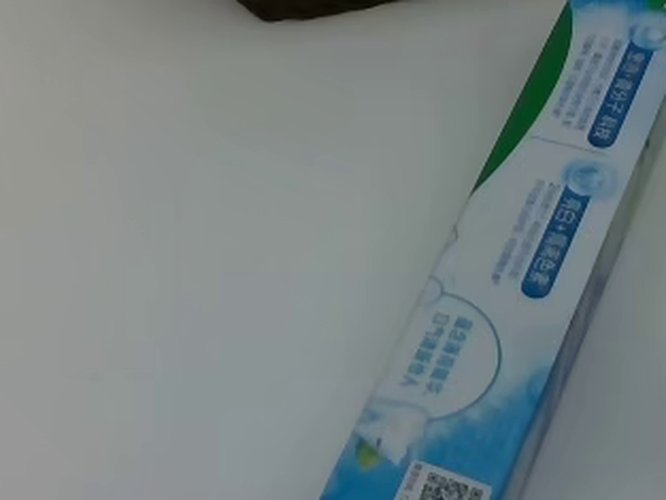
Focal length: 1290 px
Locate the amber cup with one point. not in the image
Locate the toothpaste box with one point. (x=528, y=286)
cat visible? no
